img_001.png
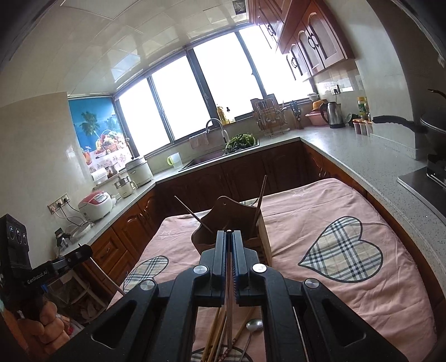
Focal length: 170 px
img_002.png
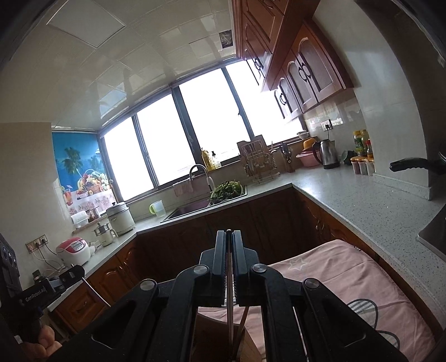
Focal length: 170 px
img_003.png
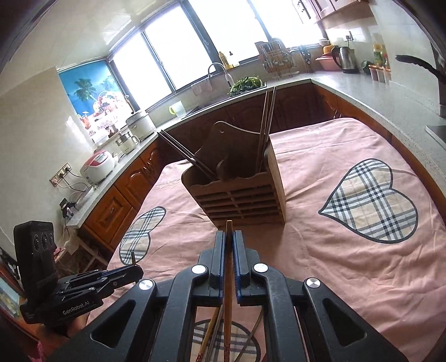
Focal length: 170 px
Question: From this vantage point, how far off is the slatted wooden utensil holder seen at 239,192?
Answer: 0.3 meters.

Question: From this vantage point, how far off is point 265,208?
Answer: 0.3 meters.

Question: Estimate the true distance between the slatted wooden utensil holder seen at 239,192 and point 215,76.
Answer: 1.7 meters.

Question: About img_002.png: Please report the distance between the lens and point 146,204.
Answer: 2.0 meters.

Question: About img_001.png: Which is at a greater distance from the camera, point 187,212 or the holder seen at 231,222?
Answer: Point 187,212.

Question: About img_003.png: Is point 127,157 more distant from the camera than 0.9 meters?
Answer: Yes.

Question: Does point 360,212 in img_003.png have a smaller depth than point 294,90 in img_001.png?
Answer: Yes.

